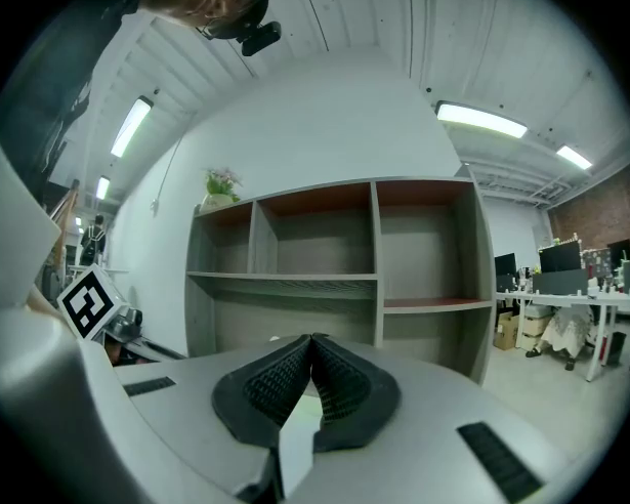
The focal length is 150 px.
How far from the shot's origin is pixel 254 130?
2.267 ft

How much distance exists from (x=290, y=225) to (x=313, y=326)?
1.069 ft

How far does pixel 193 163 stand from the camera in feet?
2.785

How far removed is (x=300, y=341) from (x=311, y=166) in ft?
1.897

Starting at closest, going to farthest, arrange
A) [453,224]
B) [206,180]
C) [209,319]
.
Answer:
[453,224] → [206,180] → [209,319]

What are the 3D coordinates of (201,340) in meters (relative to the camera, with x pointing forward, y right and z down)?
(0.481, -0.456, 0.352)

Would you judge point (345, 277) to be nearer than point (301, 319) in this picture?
Yes

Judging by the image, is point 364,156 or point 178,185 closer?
point 364,156

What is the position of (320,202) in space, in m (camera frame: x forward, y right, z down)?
(0.421, 0.014, -0.139)

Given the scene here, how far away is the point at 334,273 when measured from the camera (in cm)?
44.0

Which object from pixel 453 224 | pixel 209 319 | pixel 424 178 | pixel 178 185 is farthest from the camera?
pixel 178 185

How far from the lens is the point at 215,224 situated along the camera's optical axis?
22.32 inches

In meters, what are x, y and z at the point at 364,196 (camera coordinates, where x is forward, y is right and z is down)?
(0.378, 0.126, -0.144)

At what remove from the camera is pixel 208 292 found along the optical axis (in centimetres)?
53.6

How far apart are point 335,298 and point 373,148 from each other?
20.84 inches

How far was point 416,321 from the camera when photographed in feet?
1.150

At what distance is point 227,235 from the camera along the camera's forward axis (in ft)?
1.910

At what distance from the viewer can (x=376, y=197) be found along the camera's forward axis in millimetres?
311

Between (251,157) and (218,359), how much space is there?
0.816m

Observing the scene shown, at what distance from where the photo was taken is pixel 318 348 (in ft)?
0.311

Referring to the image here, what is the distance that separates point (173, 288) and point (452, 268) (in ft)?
4.135

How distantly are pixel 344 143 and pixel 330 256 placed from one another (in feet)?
1.414

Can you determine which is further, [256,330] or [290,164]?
[290,164]
